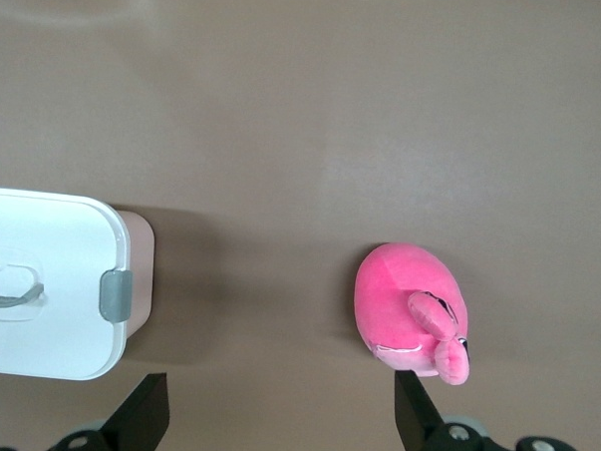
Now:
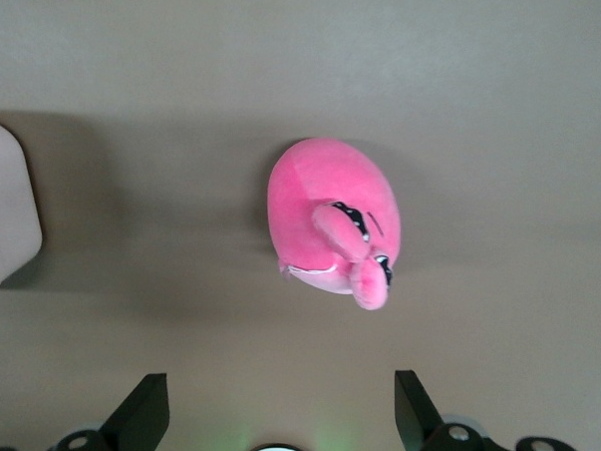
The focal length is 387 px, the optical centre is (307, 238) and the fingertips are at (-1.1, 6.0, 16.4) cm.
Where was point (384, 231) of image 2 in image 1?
[458, 320]
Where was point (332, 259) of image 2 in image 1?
[418, 340]
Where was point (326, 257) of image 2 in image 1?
[413, 338]
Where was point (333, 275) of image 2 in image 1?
[417, 355]
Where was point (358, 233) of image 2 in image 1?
[448, 316]
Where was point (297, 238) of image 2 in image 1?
[386, 322]
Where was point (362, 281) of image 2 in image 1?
[449, 358]
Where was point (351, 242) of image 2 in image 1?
[445, 322]
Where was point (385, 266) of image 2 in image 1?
[465, 347]
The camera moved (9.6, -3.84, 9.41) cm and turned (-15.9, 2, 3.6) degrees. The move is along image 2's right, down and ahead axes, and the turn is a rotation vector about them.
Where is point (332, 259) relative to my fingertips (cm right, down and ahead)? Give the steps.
Same point in image 1: (418, 340)
Lens distortion: small
With the camera's turn undone = (418, 340) rotated by (15.9, -2, -3.6) degrees = (403, 224)
Disparity in x = 403 - 332 = 71 px
Pixels from centre = 403 - 307 = 96 px
Depth = (focal length · move right - pixels from centre · move ahead) / disparity = (387 · 9.6 - 96 · 9.41) / 71 = (3715.2 - 903.36) / 71 = 2811.84 / 71 = 39.6 cm
Right of the camera = (x - centre x) · depth / focal length = (332 - 307) · 39.6 / 387 = 2.6 cm
Down from the camera = (y - centre y) · depth / focal length = (259 - 238) · 39.6 / 387 = 2.1 cm
From the fingertips = (right, down, depth) - fingertips = (2.6, 2.1, 39.6) - (-1.1, 6.0, 16.4) = (3.7, -3.9, 23.2) cm
Between the fingers? no
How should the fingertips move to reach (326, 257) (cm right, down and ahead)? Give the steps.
Same point in image 1: (413, 338)
Lens distortion: small
With the camera's turn undone = (413, 338) rotated by (15.9, -2, -3.6) degrees = (398, 222)
Disparity in x = 398 - 326 = 72 px
Pixels from centre = 398 - 307 = 91 px
Depth = (focal length · move right - pixels from centre · move ahead) / disparity = (387 · 9.6 - 91 · 9.41) / 72 = (3715.2 - 856.31) / 72 = 2858.89 / 72 = 39.7 cm
Right of the camera = (x - centre x) · depth / focal length = (326 - 307) · 39.7 / 387 = 1.9 cm
Down from the camera = (y - centre y) · depth / focal length = (257 - 238) · 39.7 / 387 = 1.9 cm
From the fingertips = (right, down, depth) - fingertips = (1.9, 1.9, 39.7) - (-1.1, 6.0, 16.4) = (3.0, -4.1, 23.3) cm
Between the fingers? no
